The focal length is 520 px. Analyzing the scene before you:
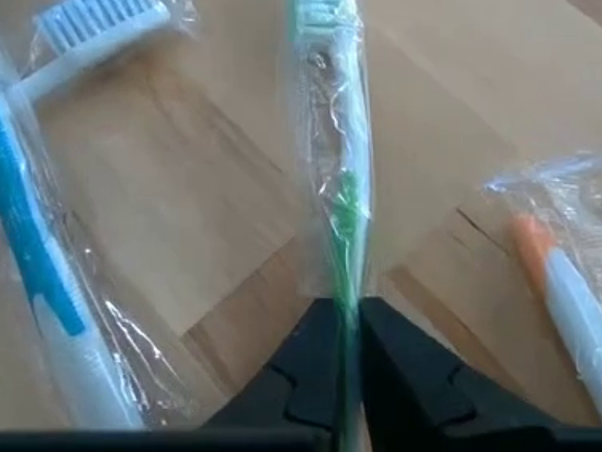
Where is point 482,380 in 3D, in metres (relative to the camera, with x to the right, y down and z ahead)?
(0.024, 0.020, 0.068)

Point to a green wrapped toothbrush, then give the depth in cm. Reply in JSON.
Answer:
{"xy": [332, 148], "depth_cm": 12.5}

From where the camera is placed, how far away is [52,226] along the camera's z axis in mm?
111

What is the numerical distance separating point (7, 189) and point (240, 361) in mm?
62

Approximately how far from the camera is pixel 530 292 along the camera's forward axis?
116 millimetres

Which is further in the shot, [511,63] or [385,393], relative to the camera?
[511,63]

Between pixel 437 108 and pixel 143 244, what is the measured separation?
80 millimetres

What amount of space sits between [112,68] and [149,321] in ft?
0.22

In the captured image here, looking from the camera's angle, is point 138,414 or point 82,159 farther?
point 82,159

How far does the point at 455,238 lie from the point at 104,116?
3.64 inches

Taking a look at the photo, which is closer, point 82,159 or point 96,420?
point 96,420

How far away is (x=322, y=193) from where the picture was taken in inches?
4.85

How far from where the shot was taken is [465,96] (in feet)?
0.43

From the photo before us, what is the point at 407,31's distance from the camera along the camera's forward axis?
0.14 m

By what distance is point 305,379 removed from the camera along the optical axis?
6.9 centimetres

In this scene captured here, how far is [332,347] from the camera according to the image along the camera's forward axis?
0.08 meters

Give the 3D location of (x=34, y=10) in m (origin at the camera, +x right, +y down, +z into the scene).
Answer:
(-0.074, -0.060, 0.144)

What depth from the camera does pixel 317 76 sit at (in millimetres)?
130
